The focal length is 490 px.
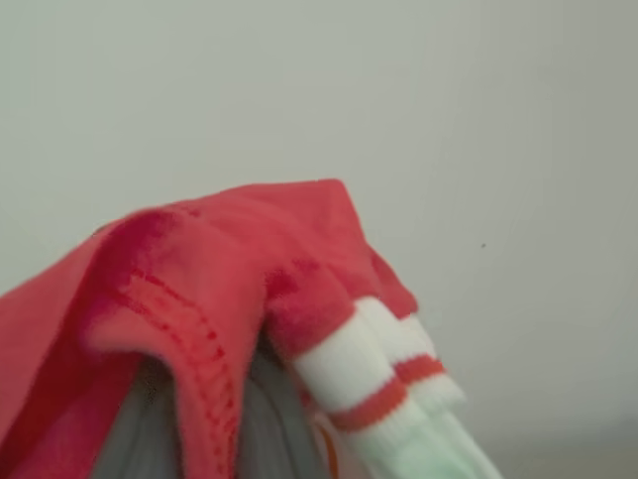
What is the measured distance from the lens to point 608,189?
2.137 feet

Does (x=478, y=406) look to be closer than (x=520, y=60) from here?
No

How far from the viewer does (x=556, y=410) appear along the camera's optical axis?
27.77 inches

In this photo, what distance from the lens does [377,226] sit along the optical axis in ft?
1.746

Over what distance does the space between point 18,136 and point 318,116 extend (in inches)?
10.94

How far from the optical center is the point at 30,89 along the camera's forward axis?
36.9cm

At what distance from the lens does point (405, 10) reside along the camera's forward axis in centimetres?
49.5

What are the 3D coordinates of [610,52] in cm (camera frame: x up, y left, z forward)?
(21.0, -32.3, 60.4)

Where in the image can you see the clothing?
[140,291]

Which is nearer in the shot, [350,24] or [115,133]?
[115,133]

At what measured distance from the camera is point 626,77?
0.621 meters

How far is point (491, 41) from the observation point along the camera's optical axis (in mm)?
542

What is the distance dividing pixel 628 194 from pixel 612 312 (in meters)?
0.157

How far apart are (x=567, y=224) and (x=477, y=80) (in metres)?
0.219

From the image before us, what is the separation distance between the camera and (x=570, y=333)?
2.251ft

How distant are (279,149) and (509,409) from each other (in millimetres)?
458

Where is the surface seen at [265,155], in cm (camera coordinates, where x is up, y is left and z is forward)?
(8.2, 5.3, 46.7)

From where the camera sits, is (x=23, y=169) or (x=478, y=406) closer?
(x=23, y=169)
